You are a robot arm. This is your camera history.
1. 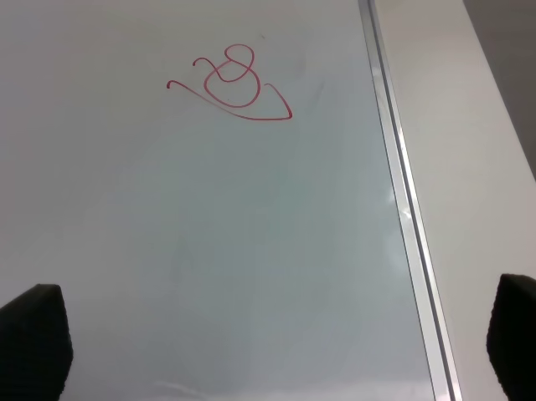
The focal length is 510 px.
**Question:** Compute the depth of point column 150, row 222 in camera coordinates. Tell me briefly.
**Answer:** About 47.0cm.

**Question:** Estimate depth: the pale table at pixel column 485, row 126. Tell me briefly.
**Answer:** Close to 55.6cm.

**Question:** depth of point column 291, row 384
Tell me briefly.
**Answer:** Around 37.9cm.

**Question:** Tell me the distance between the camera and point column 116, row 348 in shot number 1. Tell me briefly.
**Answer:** About 39.6cm from the camera.

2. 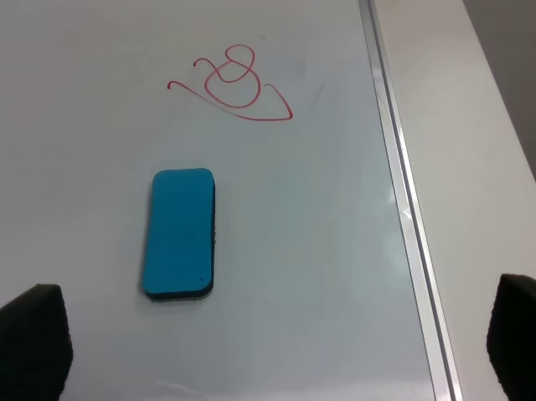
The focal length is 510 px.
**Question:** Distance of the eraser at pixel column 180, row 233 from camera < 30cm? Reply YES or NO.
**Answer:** NO

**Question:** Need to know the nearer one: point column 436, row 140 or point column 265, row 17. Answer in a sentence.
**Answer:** The nearer one is point column 436, row 140.

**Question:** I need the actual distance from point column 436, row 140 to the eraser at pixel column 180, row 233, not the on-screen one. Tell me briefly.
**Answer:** Somewhere around 28.6cm.

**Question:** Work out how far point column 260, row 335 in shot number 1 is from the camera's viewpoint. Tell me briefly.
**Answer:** 40.3cm from the camera.

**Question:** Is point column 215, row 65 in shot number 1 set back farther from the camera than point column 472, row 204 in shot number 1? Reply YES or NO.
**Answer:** YES

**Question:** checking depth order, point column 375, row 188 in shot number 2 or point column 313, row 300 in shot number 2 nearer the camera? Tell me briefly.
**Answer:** Going with point column 313, row 300 in shot number 2.

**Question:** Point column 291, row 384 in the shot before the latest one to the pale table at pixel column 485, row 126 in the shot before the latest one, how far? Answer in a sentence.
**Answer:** It's about 35.4cm.

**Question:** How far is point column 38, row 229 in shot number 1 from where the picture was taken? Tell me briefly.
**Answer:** Somewhere near 46.5cm.

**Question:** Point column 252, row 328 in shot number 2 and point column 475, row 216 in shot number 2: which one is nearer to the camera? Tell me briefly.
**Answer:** Closer: point column 252, row 328 in shot number 2

